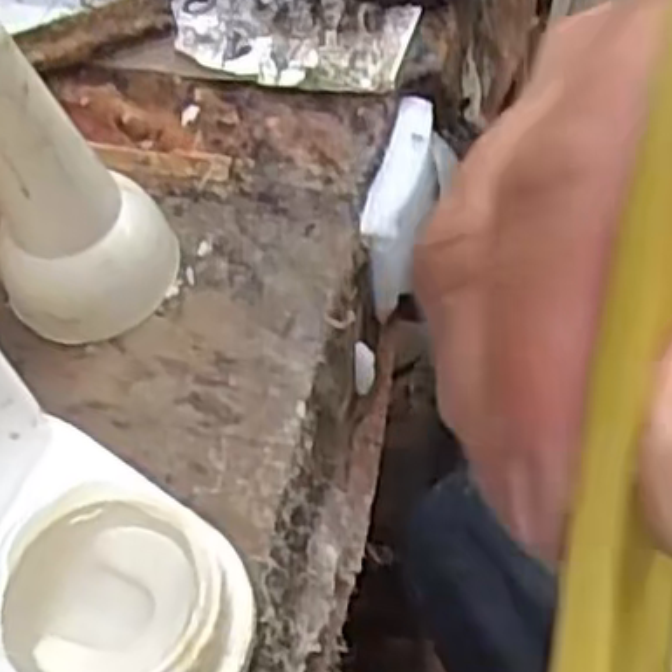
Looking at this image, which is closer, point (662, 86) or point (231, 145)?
point (662, 86)

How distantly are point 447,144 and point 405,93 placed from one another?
0.050 metres

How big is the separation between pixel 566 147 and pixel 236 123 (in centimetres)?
40.7

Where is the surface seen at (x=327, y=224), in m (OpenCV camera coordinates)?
(-0.004, -0.048, 0.483)

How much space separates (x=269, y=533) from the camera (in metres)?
0.410

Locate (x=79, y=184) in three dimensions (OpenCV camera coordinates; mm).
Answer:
(-95, -57, 423)

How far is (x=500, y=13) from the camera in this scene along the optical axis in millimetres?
648

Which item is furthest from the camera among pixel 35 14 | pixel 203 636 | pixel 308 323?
pixel 35 14

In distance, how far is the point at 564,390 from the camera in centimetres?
11.8

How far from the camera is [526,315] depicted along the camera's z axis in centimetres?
12.1

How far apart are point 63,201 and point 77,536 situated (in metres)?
0.122

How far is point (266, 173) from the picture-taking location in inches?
19.73

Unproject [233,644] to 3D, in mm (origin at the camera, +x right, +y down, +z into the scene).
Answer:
(-33, 100, 373)

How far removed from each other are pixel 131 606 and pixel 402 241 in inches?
7.76

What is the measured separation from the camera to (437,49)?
529 mm

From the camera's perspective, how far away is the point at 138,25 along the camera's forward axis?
53.5cm

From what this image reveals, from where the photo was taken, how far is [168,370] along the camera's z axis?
1.478ft

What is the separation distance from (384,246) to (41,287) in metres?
0.146

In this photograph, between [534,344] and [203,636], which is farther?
[203,636]

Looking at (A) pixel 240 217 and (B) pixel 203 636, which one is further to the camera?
(A) pixel 240 217

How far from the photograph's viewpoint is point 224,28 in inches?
21.56

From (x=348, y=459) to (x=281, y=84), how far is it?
17.8 cm

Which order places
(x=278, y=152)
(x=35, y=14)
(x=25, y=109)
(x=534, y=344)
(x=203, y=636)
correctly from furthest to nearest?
(x=35, y=14) → (x=278, y=152) → (x=25, y=109) → (x=203, y=636) → (x=534, y=344)
